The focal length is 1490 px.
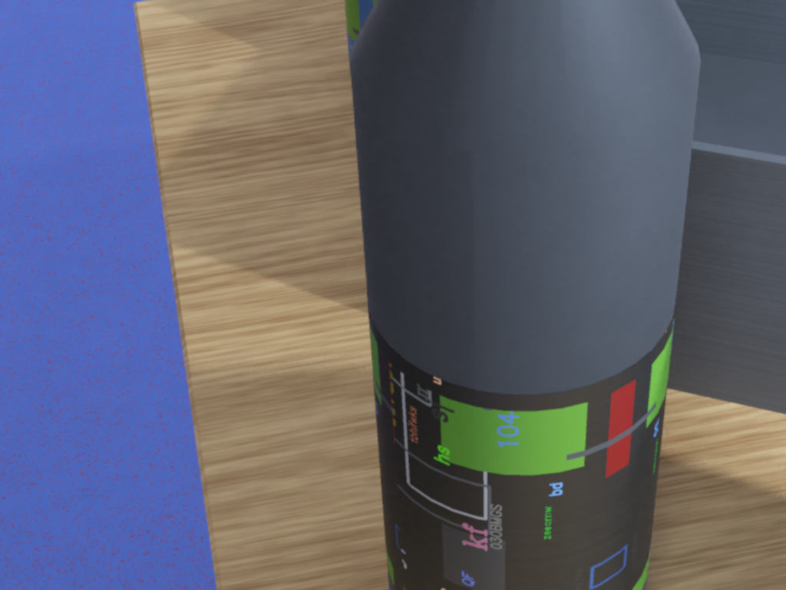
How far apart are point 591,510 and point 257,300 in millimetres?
271

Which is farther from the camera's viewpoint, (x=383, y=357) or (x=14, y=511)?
(x=14, y=511)

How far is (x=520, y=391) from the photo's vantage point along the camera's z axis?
39.3 cm

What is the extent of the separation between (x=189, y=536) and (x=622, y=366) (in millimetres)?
1177

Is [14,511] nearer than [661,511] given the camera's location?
No

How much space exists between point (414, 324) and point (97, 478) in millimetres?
1250

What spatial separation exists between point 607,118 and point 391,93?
0.170 ft

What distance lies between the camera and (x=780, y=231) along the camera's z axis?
0.544m

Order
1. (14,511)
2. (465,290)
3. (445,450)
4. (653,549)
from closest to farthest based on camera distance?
(465,290)
(445,450)
(653,549)
(14,511)

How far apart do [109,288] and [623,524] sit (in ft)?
4.741

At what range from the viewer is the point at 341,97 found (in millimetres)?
789

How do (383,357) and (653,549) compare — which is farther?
(653,549)

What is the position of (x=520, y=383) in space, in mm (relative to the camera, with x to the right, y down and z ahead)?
(33, 23, 392)

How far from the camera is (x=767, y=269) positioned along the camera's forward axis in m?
0.556

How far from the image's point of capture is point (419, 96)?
13.78 inches

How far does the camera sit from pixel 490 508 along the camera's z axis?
425 mm

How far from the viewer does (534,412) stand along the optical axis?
1.307 ft

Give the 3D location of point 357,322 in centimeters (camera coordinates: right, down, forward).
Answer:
(-1.6, 1.2, 65.2)

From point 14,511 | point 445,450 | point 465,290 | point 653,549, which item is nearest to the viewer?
point 465,290

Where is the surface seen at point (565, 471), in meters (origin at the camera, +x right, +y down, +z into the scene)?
(0.048, 0.049, 0.415)

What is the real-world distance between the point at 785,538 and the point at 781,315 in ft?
0.276

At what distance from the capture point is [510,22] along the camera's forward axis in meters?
0.338

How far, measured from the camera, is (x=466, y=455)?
1.359 ft
